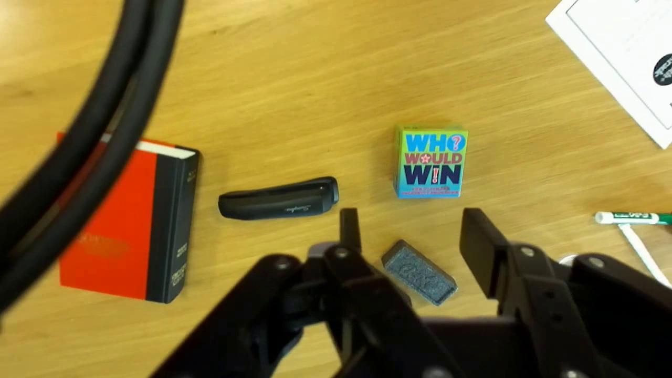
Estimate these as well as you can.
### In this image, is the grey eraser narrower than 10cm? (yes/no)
yes

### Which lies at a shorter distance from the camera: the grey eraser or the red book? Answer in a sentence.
Between the grey eraser and the red book, the one closer to the camera is the red book.

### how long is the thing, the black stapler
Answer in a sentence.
The longest measurement of the black stapler is around 17.2cm.

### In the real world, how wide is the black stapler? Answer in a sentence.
The real-world width of the black stapler is close to 4.8cm.

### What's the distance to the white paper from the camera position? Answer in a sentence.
From the viewpoint of this photo, the white paper is 52.6cm away.

